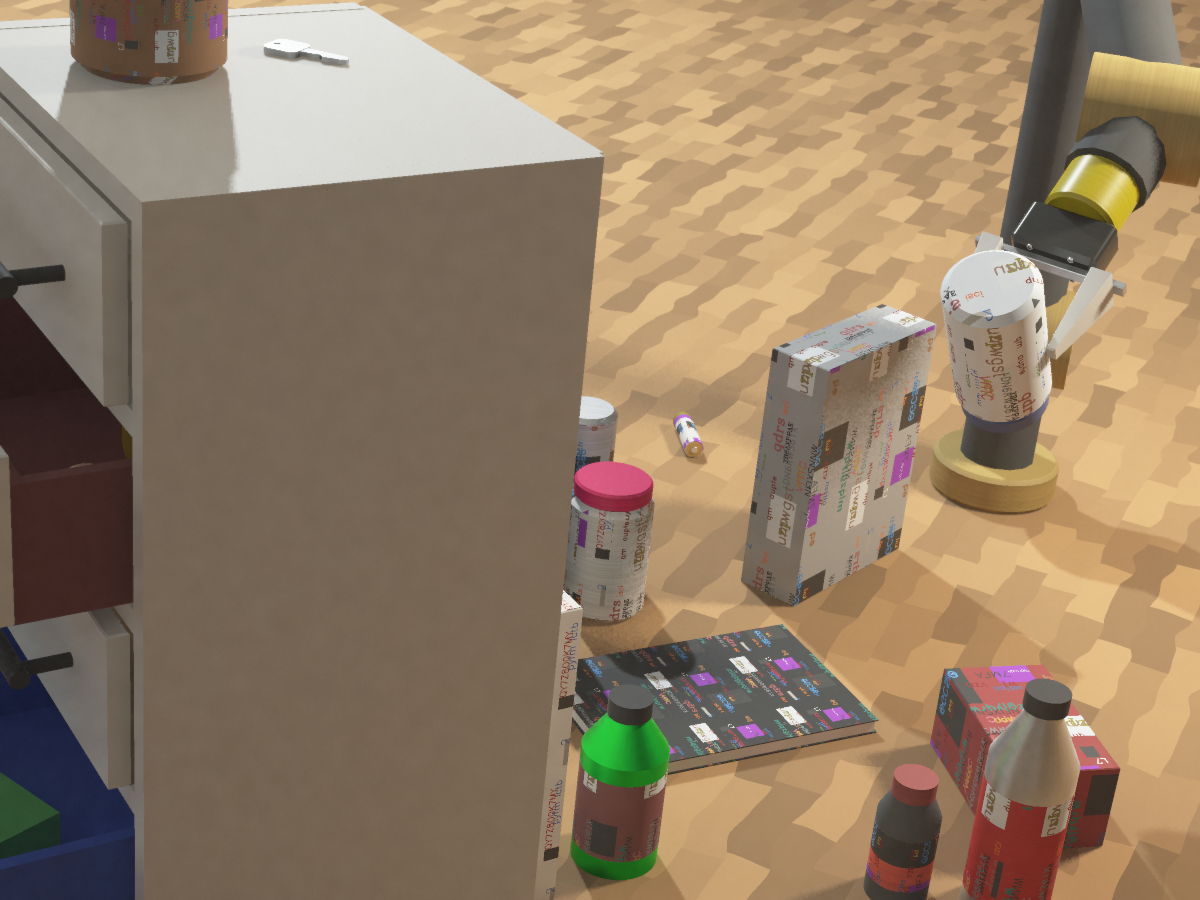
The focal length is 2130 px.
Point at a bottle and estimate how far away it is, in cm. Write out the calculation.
Pixel: (1024, 801)
Edge pixels: (982, 784), (1072, 803)
Size in pixels = sqrt((1072 - 982)^2 + (803 - 784)^2) = 92 px
Physical size ≈ 5.9 cm
Depth = focal length * physical size / size in pixels = 2130 * 5.9 / 92 = 136.6 cm
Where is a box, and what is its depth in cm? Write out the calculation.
Pixel: (836, 451)
Edge pixels: (810, 596), (858, 314)
Size in pixels = sqrt((858 - 810)^2 + (596 - 314)^2) = 286 px
Physical size ≈ 24.2 cm
Depth = focal length * physical size / size in pixels = 2130 * 24.2 / 286 = 180.2 cm
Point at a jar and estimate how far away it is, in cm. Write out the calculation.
Pixel: (609, 540)
Edge pixels: (601, 622), (617, 462)
Size in pixels = sqrt((617 - 601)^2 + (622 - 462)^2) = 161 px
Physical size ≈ 13.1 cm
Depth = focal length * physical size / size in pixels = 2130 * 13.1 / 161 = 173.3 cm
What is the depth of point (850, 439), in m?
1.769
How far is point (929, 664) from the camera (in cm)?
173.2
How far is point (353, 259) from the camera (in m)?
1.009
